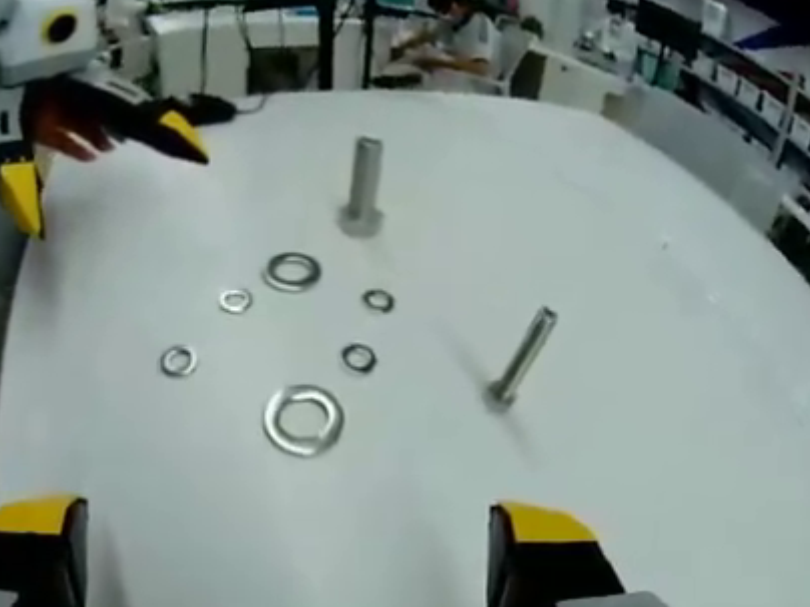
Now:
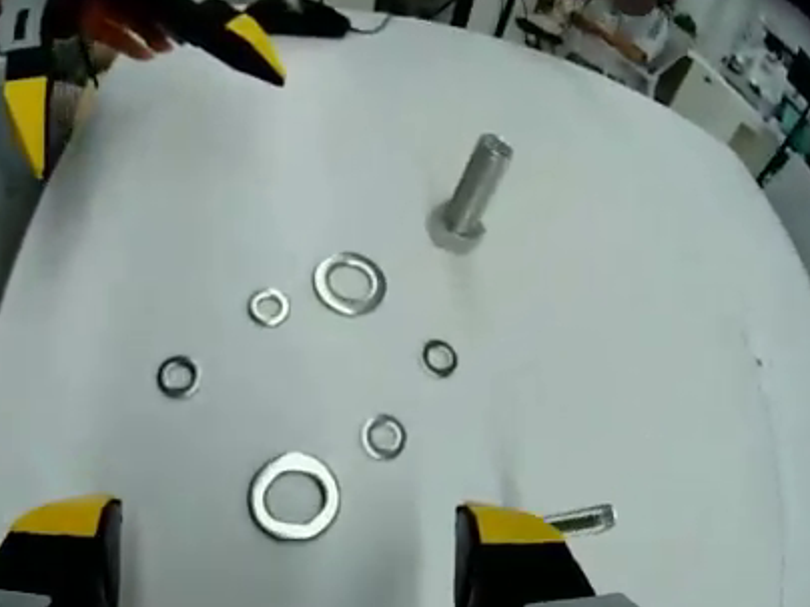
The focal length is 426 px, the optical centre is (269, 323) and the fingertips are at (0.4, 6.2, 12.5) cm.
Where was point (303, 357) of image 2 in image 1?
[272, 326]
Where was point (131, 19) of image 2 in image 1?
[78, 125]
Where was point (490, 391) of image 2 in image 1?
[429, 313]
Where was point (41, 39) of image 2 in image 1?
[22, 134]
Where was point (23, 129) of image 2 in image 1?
[20, 199]
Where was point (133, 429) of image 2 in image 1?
[149, 407]
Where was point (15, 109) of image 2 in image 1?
[13, 184]
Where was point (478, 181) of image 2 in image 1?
[365, 178]
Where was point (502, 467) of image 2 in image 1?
[469, 365]
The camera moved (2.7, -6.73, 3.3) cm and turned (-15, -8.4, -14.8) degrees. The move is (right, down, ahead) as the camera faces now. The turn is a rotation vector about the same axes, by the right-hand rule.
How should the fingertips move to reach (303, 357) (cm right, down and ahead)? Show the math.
Same point in image 1: (272, 326)
Lens distortion: small
Without the rotation = (272, 326) rotated by (15, 8.4, 14.8) degrees = (350, 222)
Parallax in y = 222 - 357 = -135 px
Pixels from centre = 222 - 323 = -101 px
Depth = (focal length × move down - pixels from centre × move ahead) / parallax = (426 × (-6.73) - (-101) × 3.3) / (-135) = (-2866.98 - (-333.3)) / (-135) = -2533.68 / (-135) = 18.8 cm
Right of the camera = (x - centre x) × depth / focal length = (303 - 269) × 18.8 / 426 = 1.5 cm
Down from the camera = (y - centre y) × depth / focal length = (357 - 323) × 18.8 / 426 = 1.5 cm
Offset = (right, down, depth) - fingertips = (1.5, 1.5, 18.8) - (0.4, 6.2, 12.5) = (1.1, -4.7, 6.3) cm
Between the fingers? no
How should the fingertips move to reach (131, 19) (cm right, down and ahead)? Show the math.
Same point in image 1: (78, 125)
Lens distortion: too large to triangulate
Depth by eye ≈ 19.0 cm
Right of the camera ≈ -8.0 cm
Down from the camera ≈ -17.6 cm
Offset = (right, down, depth) - fingertips = (-8.0, -17.6, 19.0) - (0.4, 6.2, 12.5) = (-8.4, -23.8, 6.5) cm
Between the fingers? no
